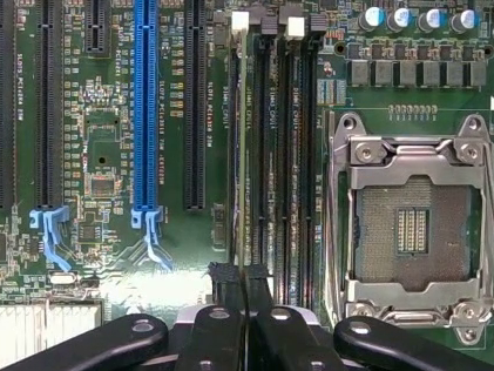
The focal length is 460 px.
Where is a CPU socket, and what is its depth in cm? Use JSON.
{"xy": [413, 240], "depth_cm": 20.2}
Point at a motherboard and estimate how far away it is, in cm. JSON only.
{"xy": [181, 87], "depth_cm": 20.0}
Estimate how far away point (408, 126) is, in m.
0.20
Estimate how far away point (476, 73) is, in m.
0.20
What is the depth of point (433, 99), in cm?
20.4
